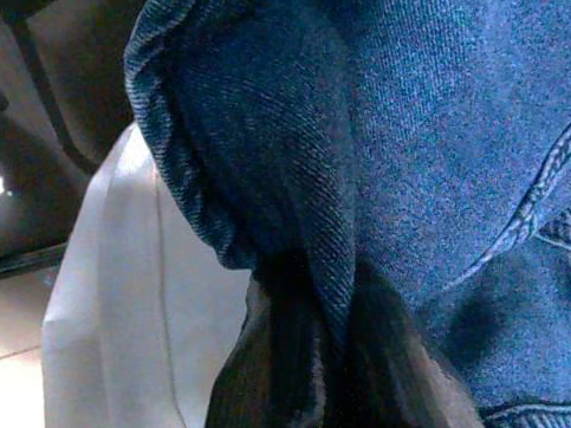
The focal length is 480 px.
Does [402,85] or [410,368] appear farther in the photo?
[402,85]

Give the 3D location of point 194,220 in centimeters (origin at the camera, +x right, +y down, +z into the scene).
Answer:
(-1.7, 0.1, 9.0)

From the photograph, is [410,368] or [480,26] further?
[480,26]

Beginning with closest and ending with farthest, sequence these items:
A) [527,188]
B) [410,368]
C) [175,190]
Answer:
1. [410,368]
2. [175,190]
3. [527,188]

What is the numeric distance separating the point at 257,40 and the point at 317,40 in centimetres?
1.0

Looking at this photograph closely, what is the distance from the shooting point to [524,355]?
12.1 cm

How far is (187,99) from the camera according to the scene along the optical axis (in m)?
0.084

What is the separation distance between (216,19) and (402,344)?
0.059 metres

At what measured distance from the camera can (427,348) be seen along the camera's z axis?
6.5 centimetres

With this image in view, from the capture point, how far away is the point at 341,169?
0.247 ft

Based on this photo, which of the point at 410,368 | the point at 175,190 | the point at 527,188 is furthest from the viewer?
the point at 527,188

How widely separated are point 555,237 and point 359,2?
10.4cm

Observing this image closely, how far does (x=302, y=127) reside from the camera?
0.075 metres

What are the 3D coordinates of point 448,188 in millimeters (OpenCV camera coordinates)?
(35, -5, 103)

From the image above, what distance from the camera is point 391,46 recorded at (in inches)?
3.62

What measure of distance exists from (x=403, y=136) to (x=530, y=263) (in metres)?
0.072

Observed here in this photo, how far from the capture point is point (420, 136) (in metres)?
0.097

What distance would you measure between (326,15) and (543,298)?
0.100 meters

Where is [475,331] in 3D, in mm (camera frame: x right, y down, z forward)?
(49, 30, 121)

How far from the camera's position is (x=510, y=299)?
0.129m

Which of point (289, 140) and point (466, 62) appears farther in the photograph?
point (466, 62)

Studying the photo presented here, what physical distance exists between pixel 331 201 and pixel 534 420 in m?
0.084

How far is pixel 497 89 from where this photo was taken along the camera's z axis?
0.107 meters
